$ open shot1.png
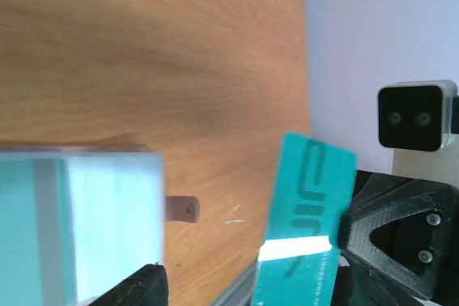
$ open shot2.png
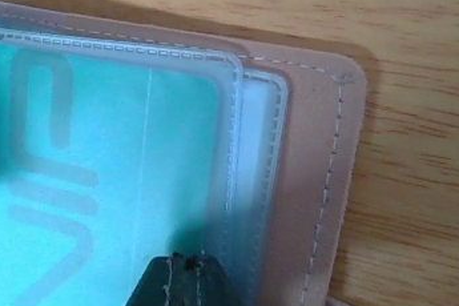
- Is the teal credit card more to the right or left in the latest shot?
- Left.
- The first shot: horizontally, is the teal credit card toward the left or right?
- Right.
